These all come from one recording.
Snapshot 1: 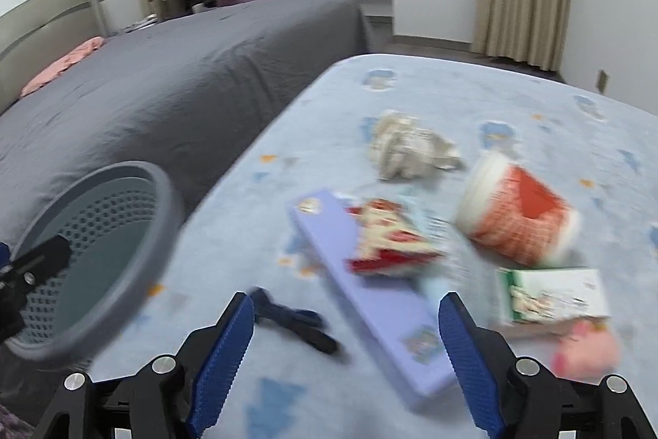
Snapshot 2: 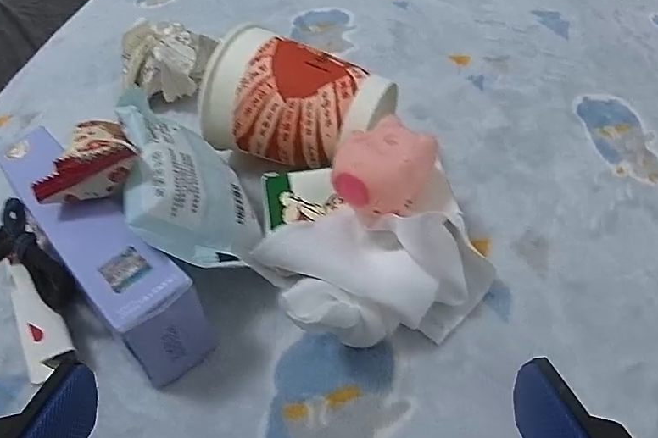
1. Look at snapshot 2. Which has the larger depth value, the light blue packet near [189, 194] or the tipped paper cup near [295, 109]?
the tipped paper cup
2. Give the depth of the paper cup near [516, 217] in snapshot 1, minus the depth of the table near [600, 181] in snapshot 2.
-0.058 m
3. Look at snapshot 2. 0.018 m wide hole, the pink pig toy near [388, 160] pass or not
no
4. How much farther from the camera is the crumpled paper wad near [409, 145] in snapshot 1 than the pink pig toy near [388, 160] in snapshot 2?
0.081 m
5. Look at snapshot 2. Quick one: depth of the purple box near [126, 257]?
0.183 m
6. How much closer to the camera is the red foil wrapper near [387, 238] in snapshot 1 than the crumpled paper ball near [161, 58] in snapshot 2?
0.127 m
